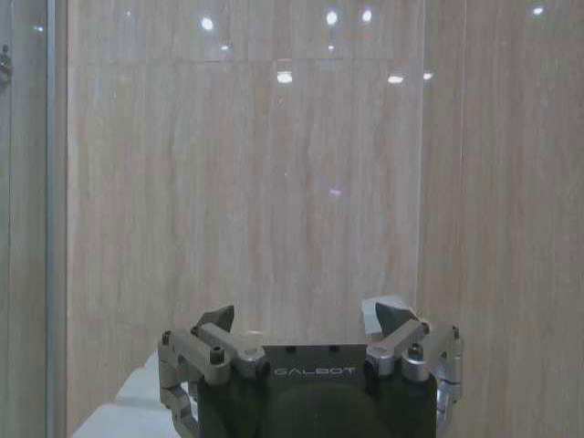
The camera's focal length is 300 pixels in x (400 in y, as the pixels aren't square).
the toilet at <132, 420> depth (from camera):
54.1 cm.
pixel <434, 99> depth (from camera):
70.4 cm.
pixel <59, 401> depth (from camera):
93.5 cm.
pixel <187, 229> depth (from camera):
87.7 cm.
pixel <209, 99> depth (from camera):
86.4 cm.
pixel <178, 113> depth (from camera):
87.8 cm.
